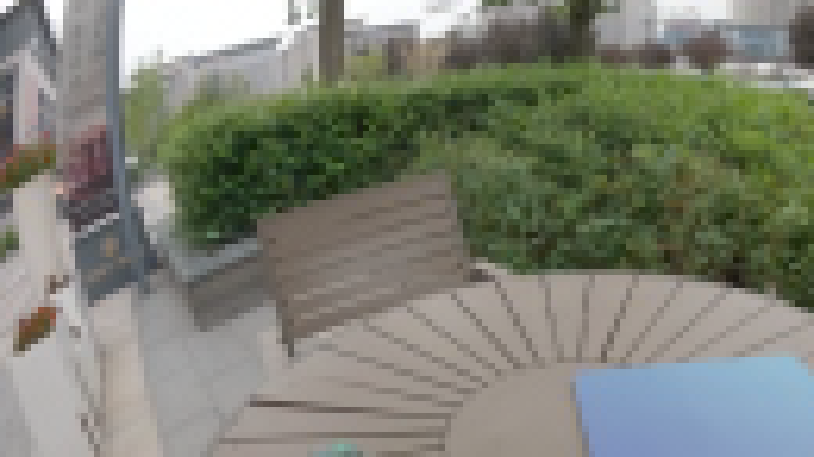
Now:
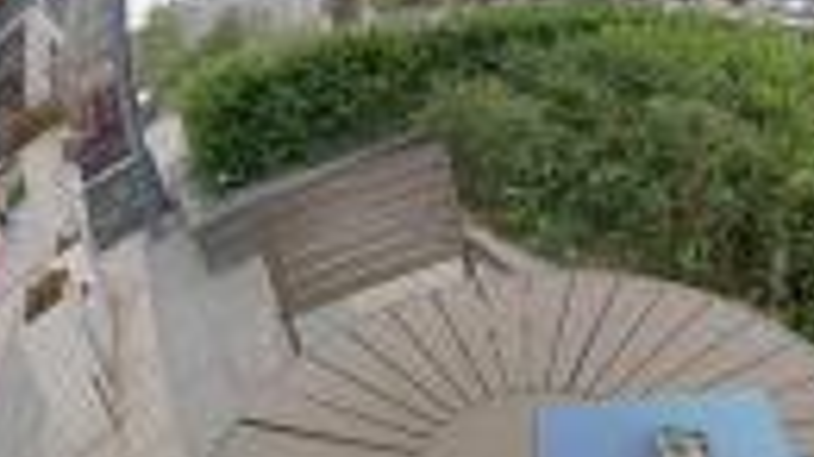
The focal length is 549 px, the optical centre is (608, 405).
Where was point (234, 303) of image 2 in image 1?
[223, 356]
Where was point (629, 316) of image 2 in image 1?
[652, 303]
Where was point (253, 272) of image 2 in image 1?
[241, 326]
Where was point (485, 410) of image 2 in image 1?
[516, 380]
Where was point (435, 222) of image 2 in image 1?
[438, 252]
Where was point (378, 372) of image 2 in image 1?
[399, 354]
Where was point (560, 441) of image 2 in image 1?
[602, 400]
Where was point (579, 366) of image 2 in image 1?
[609, 341]
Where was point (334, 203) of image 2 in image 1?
[339, 227]
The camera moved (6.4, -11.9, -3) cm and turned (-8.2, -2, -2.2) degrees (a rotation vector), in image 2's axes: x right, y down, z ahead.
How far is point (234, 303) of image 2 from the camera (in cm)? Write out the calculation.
In image 1: (223, 356)
Lens distortion: too large to triangulate
Depth ≈ 227.7 cm
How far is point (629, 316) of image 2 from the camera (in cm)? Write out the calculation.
In image 1: (652, 303)
Lens distortion: small
Without the rotation = (652, 303) rotated by (8.2, 2, 2.2) degrees = (679, 221)
Disparity in y = 221 − 316 = -95 px
Pixels from centre = 221 − 405 = -184 px
Depth = (focal length × move down − pixels from centre × move ahead) ÷ disparity = (549 × (-11.9) − (-184) × (-3)) ÷ (-95) = (-6533.1 − 552) ÷ (-95) = -7085.1 ÷ (-95) = 74.6 cm
